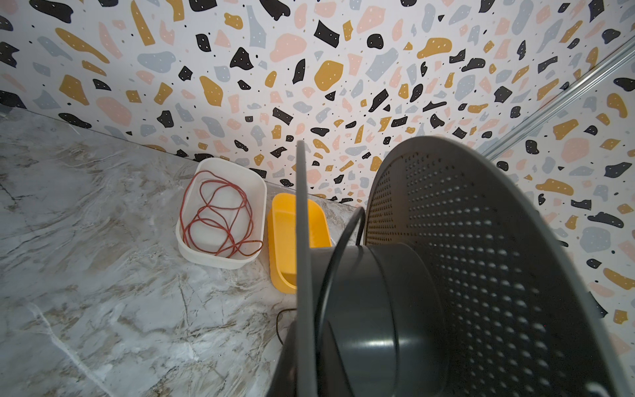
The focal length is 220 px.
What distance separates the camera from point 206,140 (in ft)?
1.842

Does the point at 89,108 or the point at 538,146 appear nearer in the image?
the point at 89,108

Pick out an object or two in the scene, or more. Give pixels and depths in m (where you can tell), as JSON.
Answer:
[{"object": "red wire", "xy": [212, 213]}, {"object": "white tub", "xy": [210, 236], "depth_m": 0.492}, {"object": "thin black cable", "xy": [338, 247]}]

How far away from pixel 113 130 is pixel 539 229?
0.696 meters

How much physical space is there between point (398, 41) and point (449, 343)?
539mm

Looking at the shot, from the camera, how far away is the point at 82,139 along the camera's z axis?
460 millimetres

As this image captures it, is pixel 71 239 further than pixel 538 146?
No

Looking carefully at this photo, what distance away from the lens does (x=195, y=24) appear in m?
0.388

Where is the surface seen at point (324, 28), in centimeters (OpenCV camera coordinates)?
(2.0, -32.1, 42.4)

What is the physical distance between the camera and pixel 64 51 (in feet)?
1.264

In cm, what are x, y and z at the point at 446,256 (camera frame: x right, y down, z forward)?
(5.7, 1.9, 9.6)

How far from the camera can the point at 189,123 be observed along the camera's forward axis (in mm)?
520

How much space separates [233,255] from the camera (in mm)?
494

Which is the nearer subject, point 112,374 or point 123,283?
point 112,374

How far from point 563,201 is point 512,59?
391 millimetres

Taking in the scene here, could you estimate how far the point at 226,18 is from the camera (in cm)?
38.8

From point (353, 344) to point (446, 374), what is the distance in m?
0.044

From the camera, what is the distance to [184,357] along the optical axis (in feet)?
1.197
